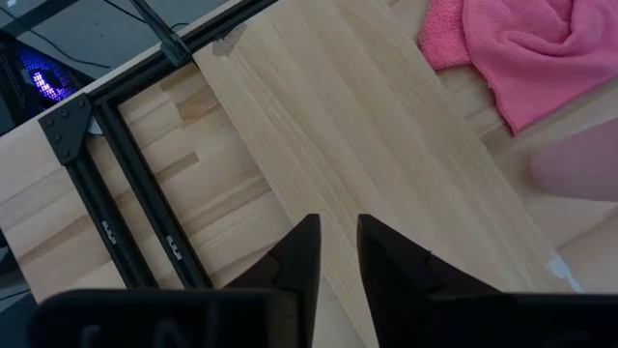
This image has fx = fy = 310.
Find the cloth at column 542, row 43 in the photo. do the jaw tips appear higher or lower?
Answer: In the photo, the jaw tips appear lower than the cloth at column 542, row 43.
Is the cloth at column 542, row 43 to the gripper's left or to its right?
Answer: Hmm, right.
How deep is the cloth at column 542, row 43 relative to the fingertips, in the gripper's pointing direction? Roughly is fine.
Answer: 10 in more.
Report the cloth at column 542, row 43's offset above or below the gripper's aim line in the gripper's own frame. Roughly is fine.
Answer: You'd move 3 in up.
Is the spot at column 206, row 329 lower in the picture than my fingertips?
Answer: Yes.
